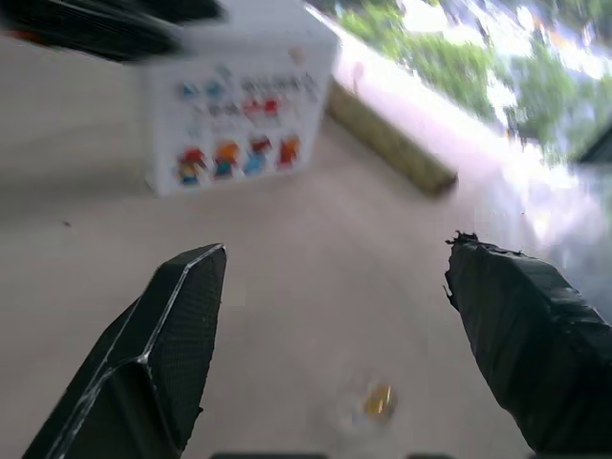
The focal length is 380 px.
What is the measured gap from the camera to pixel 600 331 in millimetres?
62

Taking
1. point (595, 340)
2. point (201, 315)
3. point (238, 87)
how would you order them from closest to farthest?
point (595, 340), point (201, 315), point (238, 87)

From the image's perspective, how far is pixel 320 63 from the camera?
348 millimetres

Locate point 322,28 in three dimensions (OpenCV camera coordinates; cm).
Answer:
(2.2, -19.0, 35.7)

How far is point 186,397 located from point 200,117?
296mm

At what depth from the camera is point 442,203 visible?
44.6 cm

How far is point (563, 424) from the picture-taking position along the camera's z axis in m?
0.064

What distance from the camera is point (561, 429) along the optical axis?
6.4 centimetres

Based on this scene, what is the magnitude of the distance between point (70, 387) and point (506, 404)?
0.264 ft

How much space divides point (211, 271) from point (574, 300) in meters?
0.075

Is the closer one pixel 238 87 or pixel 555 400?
pixel 555 400

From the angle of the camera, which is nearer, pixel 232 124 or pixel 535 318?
pixel 535 318

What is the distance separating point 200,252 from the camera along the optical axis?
0.091 m

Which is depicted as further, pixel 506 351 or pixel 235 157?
pixel 235 157

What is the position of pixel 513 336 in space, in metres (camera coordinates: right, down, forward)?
(0.041, 0.021, 0.072)

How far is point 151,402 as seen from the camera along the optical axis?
6.2 centimetres

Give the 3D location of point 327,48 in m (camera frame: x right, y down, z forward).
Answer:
(0.025, -0.162, 0.341)

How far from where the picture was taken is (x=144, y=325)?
0.212 ft

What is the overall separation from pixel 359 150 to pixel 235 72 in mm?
222

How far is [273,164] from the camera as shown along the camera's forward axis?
412 mm

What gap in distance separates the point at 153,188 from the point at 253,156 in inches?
4.09

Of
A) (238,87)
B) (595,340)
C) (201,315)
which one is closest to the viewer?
(595,340)

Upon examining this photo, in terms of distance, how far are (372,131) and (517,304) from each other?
0.430 metres
